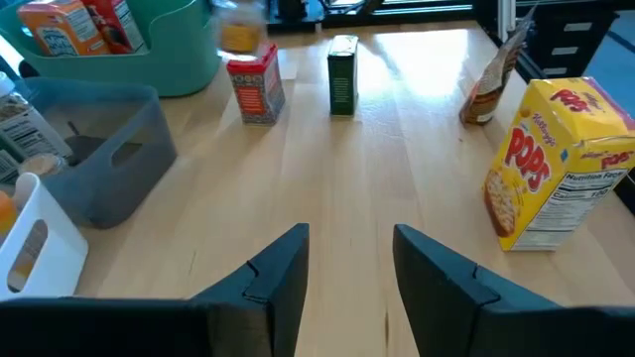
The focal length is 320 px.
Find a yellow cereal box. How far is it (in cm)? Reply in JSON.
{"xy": [566, 158], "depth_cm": 19.3}
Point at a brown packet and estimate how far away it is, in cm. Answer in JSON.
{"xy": [479, 107], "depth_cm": 36.7}
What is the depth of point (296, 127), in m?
0.410
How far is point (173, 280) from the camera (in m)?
0.273
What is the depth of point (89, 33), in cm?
44.4
